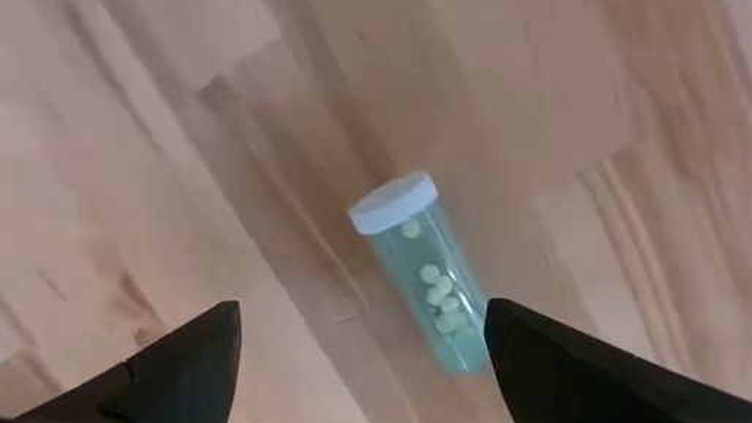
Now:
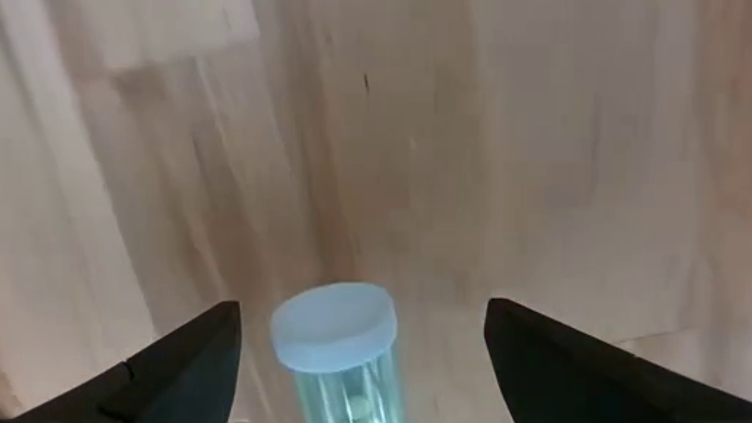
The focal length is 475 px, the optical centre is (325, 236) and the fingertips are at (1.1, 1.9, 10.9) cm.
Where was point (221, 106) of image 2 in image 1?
[271, 88]
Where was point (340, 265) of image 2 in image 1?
[384, 171]
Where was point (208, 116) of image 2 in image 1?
[263, 98]
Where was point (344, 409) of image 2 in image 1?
[419, 275]
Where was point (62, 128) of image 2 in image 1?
[171, 141]
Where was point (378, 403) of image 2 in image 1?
[443, 259]
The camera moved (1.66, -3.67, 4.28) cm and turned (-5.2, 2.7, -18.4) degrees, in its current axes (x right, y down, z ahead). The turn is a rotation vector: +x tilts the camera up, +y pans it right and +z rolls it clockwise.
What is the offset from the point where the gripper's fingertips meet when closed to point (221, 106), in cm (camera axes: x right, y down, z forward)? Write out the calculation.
In image 1: (271, 88)
Lens distortion: small
Corrected for the turn = (271, 88) rotated by (5.2, -2.7, 18.4) degrees = (305, 26)
Disparity in x = 305 - 221 = 84 px
Pixels from centre = 305 - 325 = -20 px
Depth = (focal length * move right - pixels from centre * move ahead) / disparity = (475 * 1.66 - (-20) * 4.28) / 84 = (788.5 - (-85.6)) / 84 = 874.1 / 84 = 10.4 cm
Right of the camera = (x - centre x) * depth / focal length = (221 - 325) * 10.4 / 475 = -2.3 cm
Down from the camera = (y - centre y) * depth / focal length = (106 - 236) * 10.4 / 475 = -2.8 cm
Offset = (right, down, depth) - fingertips = (-2.3, -2.8, 10.4) - (1.1, 1.9, 10.9) = (-3.4, -4.7, -0.5) cm
Would the fingertips close on that exact spot? no
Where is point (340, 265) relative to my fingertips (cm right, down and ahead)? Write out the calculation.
In image 1: (384, 171)
Lens distortion: small
Corrected for the turn = (384, 171) rotated by (5.2, -2.7, 18.4) degrees = (387, 146)
Disparity in y = 146 - 265 = -119 px
Pixels from centre = 146 - 236 = -90 px
Depth = (focal length * move down - pixels from centre * move ahead) / disparity = (475 * (-3.67) - (-90) * 4.28) / (-119) = (-1743.25 - (-385.2)) / (-119) = -1358.05 / (-119) = 11.4 cm
Right of the camera = (x - centre x) * depth / focal length = (340 - 325) * 11.4 / 475 = 0.4 cm
Down from the camera = (y - centre y) * depth / focal length = (265 - 236) * 11.4 / 475 = 0.7 cm
Offset = (right, down, depth) - fingertips = (0.4, 0.7, 11.4) - (1.1, 1.9, 10.9) = (-0.7, -1.2, 0.5) cm
Would the fingertips close on that exact spot? maybe
